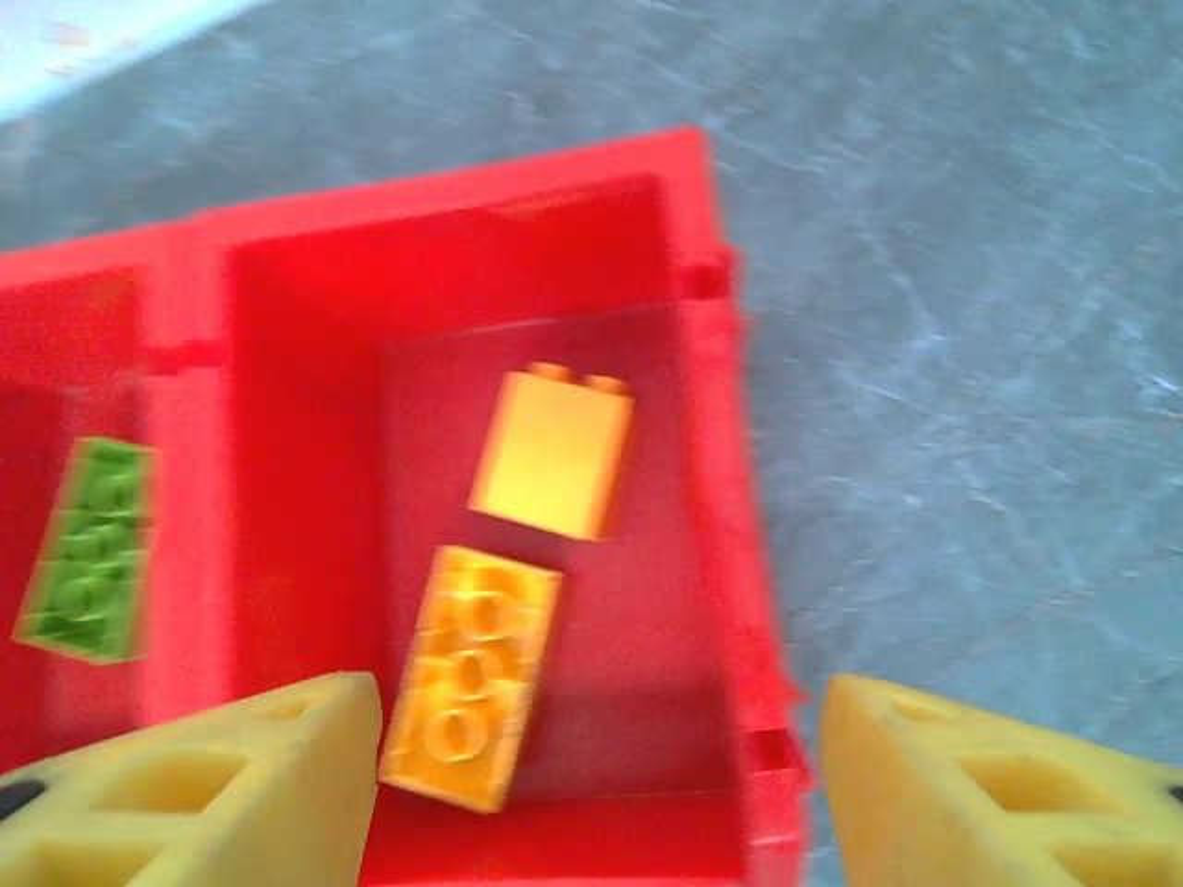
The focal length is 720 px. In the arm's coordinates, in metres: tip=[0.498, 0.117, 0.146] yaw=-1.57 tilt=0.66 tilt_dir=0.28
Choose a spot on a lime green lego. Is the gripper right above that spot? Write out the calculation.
Lime green lego: pixel (87, 577)
Going straight down, the gripper lands at: (687, 632)
Error right in the image ≈ -0.178 m
Error up in the image ≈ 0.015 m
Image right, in the arm's axes = (cos(yaw), sin(yaw)) = (cos(-1.57), sin(-1.57)) = (0.001, -1.000)
Image up, in the arm's axes = (-sin(yaw), cos(yaw)) = (1.000, 0.001)
Move = error right · image right + error up · image up = -0.178 · (0.001, -1.000) + 0.015 · (1.000, 0.001) = (0.015, 0.178) m
New position = tip + move = (0.498, 0.117) + (0.015, 0.178) = (0.513, 0.295) m
Length of the move = √(0.015² + 0.178²) = 0.179 m
Lined up (within 0.02 m)? 0.179 ≥ 0.02, so no
